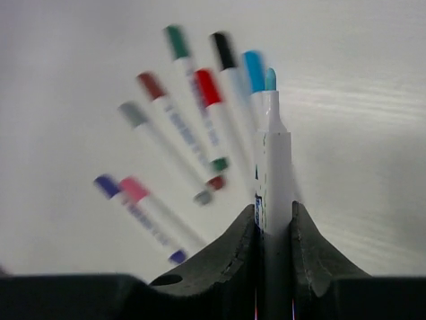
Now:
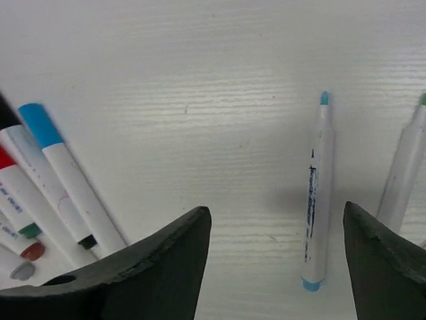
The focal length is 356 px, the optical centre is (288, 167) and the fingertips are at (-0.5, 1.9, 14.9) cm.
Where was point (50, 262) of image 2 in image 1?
[229, 195]
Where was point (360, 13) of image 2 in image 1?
out of view
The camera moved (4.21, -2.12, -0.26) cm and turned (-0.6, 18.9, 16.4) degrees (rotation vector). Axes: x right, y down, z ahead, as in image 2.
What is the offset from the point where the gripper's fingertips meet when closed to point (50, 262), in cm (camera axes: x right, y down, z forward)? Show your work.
Match in image 1: (229, 195)
Lens distortion: small
With the camera's turn undone = (229, 195) rotated by (0.6, -18.9, -16.4) degrees = (110, 230)
Shift in x = 110 - 50 = 60 px
Pixels from centre = 110 - 288 = -178 px
Depth = (focal length × move right - pixels from centre × move ahead) / shift = (356 × 4.21 - (-178) × (-0.26)) / 60 = (1498.76 - 46.28) / 60 = 1452.48 / 60 = 24.2 cm
Right of the camera ≈ -16.4 cm
Down from the camera ≈ 6.5 cm
Offset = (right, down, depth) - fingertips = (-16.4, 6.5, 24.2) - (-0.5, 1.9, 14.9) = (-15.9, 4.6, 9.3) cm
Would the fingertips close on that exact spot? no
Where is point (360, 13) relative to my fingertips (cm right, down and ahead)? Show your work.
Match in image 1: out of view, so can't triangulate
Estimated depth ≈ 19.0 cm
Right of the camera = (x - centre x) × depth / focal length = (360 - 288) × 19.0 / 356 = 3.8 cm
Down from the camera = (y - centre y) × depth / focal length = (13 - 167) × 19.0 / 356 = -8.2 cm
Offset = (right, down, depth) - fingertips = (3.8, -8.2, 19.0) - (-0.5, 1.9, 14.9) = (4.3, -10.1, 4.1) cm
Would the fingertips close on that exact spot? no
